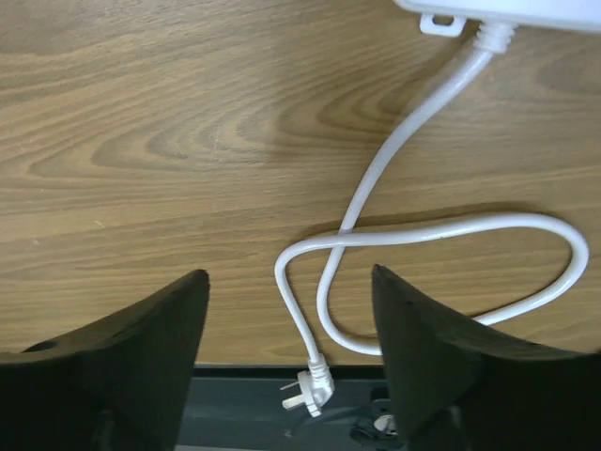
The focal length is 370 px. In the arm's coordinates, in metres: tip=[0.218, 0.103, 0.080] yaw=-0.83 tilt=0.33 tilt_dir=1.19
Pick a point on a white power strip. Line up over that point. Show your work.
White power strip: pixel (558, 16)
Going straight down, the gripper lands at: (310, 201)
Error right in the picture ≈ 0.086 m
Error up in the picture ≈ 0.088 m
Picture right, in the arm's axes = (cos(yaw), sin(yaw)) = (cos(-0.83), sin(-0.83)) = (0.675, -0.738)
Picture up, in the arm's axes = (-sin(yaw), cos(yaw)) = (0.738, 0.675)
Move = error right × picture right + error up × picture up = 0.086 × (0.675, -0.738) + 0.088 × (0.738, 0.675) = (0.123, -0.004) m
New position = tip + move = (0.218, 0.103) + (0.123, -0.004) = (0.341, 0.099) m
Distance to move = √(0.123² + (-0.004)²) = 0.123 m
Lined up to begin with (within 0.02 m)? 0.123 ≥ 0.02, so no
